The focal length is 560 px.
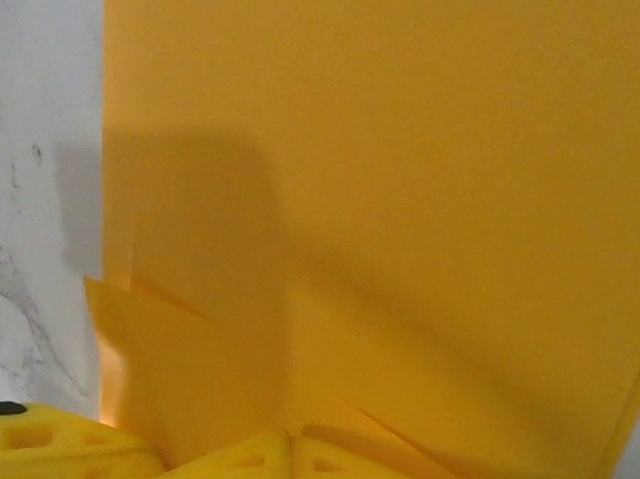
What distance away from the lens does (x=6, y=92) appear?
134mm

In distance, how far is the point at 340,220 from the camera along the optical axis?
80 mm

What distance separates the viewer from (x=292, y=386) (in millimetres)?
91

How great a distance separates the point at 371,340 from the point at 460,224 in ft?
0.072

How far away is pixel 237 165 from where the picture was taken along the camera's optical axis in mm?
90

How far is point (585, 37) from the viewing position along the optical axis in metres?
0.058

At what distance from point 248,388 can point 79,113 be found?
0.069 meters

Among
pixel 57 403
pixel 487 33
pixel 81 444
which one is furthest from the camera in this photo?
pixel 57 403

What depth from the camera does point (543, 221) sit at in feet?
0.208

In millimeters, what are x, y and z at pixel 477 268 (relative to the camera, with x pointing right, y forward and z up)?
(19, 69, -4)

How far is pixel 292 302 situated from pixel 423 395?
0.080 ft

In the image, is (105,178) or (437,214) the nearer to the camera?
(437,214)

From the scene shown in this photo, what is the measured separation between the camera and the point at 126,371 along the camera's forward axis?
4.66 inches

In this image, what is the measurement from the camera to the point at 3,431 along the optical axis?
0.114 m

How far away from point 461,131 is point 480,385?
0.104 feet

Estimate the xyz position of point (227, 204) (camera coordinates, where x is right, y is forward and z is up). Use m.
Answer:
(-0.016, 0.093, 0.006)

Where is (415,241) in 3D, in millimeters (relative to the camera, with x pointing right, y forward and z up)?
(12, 73, 0)

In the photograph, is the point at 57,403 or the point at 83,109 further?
the point at 57,403

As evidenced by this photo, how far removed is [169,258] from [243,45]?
42mm

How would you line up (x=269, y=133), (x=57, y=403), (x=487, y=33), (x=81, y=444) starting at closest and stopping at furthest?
(x=487, y=33) < (x=269, y=133) < (x=81, y=444) < (x=57, y=403)

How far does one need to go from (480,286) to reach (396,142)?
21mm

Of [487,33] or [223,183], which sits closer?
[487,33]

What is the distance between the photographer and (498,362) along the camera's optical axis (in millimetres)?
69
